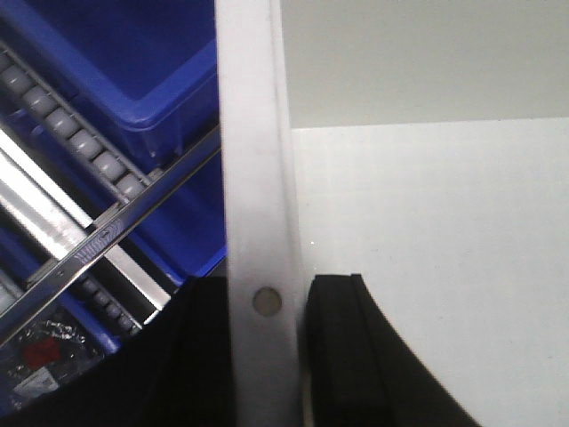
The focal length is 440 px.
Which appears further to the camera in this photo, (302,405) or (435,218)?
(435,218)

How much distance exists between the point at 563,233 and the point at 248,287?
322mm

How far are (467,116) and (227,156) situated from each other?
0.29 meters

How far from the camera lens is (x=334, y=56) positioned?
0.24 m

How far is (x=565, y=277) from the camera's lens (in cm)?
31.3

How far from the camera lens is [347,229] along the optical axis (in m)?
0.31

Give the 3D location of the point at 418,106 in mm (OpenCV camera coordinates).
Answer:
(104, -63, 316)

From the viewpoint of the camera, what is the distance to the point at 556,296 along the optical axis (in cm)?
31.0

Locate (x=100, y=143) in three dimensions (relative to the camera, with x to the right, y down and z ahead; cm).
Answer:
(-19.0, -5.6, 48.7)

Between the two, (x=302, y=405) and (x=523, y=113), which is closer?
(x=302, y=405)

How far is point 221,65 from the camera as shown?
4.03 inches

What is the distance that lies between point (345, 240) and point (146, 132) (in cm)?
19.0

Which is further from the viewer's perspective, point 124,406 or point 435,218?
point 435,218

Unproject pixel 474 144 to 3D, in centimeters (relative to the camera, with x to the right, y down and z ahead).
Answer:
(15.4, -3.8, 34.0)

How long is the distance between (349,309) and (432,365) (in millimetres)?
234

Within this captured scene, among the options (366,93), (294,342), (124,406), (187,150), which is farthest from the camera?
(187,150)

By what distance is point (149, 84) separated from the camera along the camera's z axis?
0.56 meters

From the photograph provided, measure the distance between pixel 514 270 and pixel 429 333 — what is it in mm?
78

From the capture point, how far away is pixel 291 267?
8.7cm

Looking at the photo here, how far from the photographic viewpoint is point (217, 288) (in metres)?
0.10

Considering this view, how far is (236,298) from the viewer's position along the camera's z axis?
0.280ft

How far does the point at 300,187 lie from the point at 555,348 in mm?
202

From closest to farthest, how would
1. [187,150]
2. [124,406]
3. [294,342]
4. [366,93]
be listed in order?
[124,406] → [294,342] → [366,93] → [187,150]
